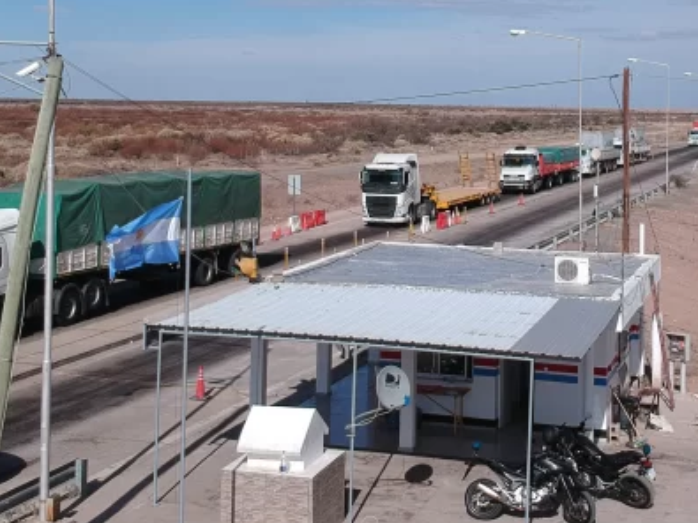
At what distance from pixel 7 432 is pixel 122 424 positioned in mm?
2009

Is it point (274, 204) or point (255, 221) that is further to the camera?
point (274, 204)

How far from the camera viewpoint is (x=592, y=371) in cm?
2028

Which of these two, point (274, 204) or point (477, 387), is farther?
point (274, 204)

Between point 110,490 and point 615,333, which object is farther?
point 615,333

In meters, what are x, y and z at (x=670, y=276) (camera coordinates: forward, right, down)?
(42.65, 10.62, 0.48)

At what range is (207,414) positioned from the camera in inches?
894

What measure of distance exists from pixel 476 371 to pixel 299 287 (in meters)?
3.53

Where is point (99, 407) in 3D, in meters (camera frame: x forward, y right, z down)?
(23.01, -4.60, 2.69)

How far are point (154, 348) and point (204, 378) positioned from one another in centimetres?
315

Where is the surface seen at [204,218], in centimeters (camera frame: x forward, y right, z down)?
(3654, -423, -126)

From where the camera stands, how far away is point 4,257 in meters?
28.3

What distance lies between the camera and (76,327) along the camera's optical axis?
102 feet

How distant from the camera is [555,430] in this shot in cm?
1766

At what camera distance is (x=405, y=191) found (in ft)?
170

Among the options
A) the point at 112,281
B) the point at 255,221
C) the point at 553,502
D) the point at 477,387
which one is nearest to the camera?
the point at 553,502

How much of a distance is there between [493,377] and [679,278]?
23.7 m

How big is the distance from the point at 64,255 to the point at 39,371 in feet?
16.6

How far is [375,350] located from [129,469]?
4608mm

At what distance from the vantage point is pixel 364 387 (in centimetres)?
2409

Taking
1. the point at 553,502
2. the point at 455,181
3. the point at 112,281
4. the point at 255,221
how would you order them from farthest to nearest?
the point at 455,181
the point at 255,221
the point at 112,281
the point at 553,502

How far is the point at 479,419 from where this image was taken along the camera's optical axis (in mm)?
20877

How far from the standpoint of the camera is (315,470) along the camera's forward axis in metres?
15.8
